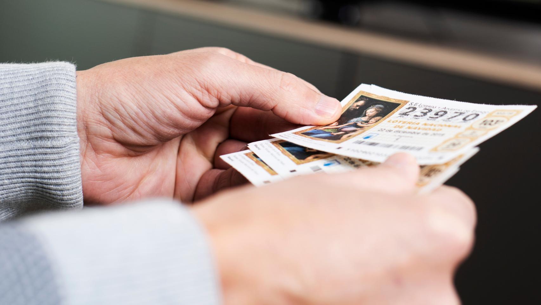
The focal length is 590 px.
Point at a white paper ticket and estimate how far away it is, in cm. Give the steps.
Location: (406, 127)
Edge pixels: (274, 136), (534, 108)
Span in pixels = √((534 - 274)² + (136 - 108)²) = 262 px
Actual span ≈ 13.2 cm
Depth = focal length · actual span / span in pixels = 590 · 13.2 / 262 = 29.7 cm
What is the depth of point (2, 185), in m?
0.31
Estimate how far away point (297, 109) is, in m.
0.32
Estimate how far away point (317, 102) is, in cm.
32.1
